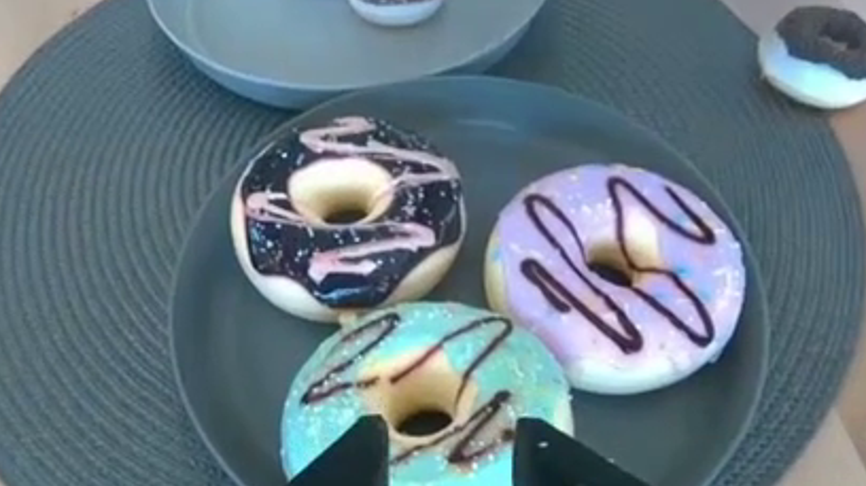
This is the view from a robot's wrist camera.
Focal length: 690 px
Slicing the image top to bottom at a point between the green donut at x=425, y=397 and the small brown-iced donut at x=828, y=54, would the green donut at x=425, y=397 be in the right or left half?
left
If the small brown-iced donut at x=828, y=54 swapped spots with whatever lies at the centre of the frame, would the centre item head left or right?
right
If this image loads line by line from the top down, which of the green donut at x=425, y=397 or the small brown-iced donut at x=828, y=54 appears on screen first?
the small brown-iced donut
